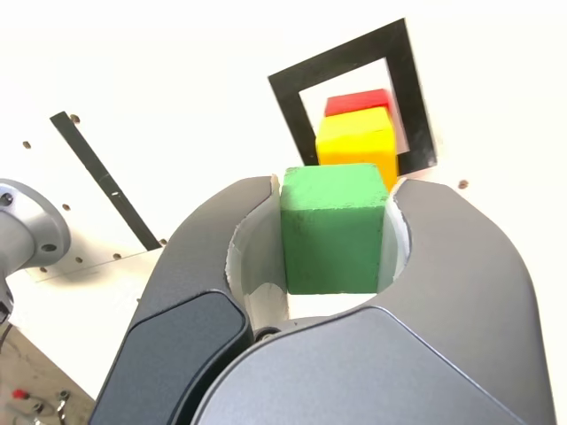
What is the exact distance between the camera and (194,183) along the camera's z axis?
30.7 centimetres

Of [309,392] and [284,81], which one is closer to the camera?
[309,392]

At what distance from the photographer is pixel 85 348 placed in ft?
1.575

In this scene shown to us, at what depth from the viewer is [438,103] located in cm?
24.0

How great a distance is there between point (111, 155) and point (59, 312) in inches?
10.42

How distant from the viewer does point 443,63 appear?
226mm

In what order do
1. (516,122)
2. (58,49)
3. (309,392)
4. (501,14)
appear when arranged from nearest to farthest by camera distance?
(309,392), (501,14), (516,122), (58,49)

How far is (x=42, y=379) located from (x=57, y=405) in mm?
261

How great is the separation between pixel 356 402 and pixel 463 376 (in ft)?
0.054

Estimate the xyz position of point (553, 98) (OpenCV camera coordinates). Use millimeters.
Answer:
(181, -76, 227)

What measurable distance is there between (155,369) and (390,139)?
0.154 metres

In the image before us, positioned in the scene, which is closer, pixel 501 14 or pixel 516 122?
pixel 501 14

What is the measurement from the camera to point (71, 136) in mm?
302

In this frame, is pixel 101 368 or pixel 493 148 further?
pixel 101 368

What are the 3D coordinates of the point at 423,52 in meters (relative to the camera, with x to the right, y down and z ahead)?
(0.093, -0.105, 0.225)

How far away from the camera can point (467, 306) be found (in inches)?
2.40

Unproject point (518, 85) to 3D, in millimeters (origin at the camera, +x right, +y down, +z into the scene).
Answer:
(157, -84, 226)

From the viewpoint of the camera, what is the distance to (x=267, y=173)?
0.290 m

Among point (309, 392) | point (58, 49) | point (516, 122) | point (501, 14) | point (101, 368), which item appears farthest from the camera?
point (101, 368)

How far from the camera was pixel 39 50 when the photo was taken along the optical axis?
266mm

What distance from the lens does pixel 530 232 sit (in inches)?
11.01

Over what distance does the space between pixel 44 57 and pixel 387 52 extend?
0.852ft

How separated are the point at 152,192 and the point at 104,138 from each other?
0.061 m
